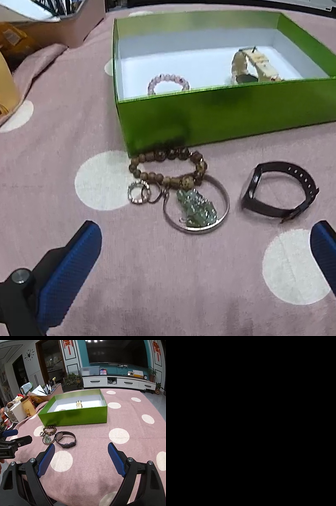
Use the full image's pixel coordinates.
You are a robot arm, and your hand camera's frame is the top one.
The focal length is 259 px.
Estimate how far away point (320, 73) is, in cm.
33.1
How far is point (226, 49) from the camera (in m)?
0.41
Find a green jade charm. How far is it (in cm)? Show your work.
Location: (198, 211)
Edges: (193, 189), (202, 227)
Apparent size = √((202 - 193)² + (227 - 189)²) = 39 px
Real size ≈ 3.3 cm
Depth = focal length × real size / apparent size = 259 × 3.3 / 39 = 21.9 cm
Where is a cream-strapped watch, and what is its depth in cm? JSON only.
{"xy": [256, 62], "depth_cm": 28.7}
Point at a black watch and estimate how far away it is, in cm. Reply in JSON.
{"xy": [278, 191], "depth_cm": 24.1}
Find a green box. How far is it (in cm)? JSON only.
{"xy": [238, 111], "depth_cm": 24.9}
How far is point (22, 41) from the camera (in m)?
0.33
